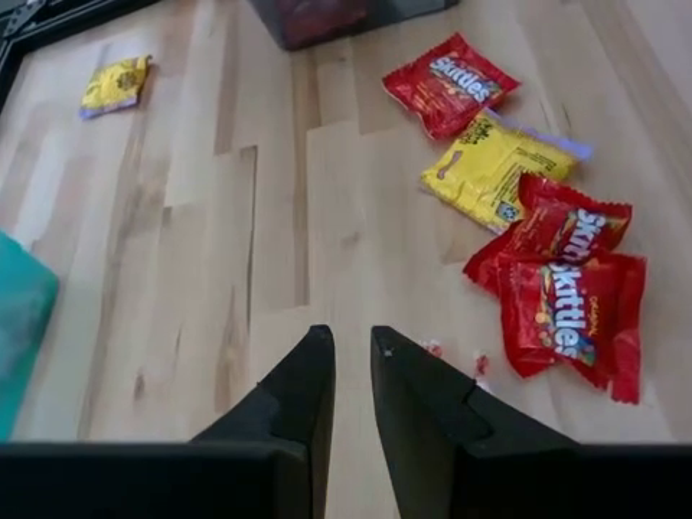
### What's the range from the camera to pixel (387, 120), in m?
0.365 m

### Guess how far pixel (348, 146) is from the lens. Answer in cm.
36.5 cm

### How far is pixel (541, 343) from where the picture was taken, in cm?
24.7 cm

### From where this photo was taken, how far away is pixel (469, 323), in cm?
27.6 cm

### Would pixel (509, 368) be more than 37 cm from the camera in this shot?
No

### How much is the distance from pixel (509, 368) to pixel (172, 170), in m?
0.319 m

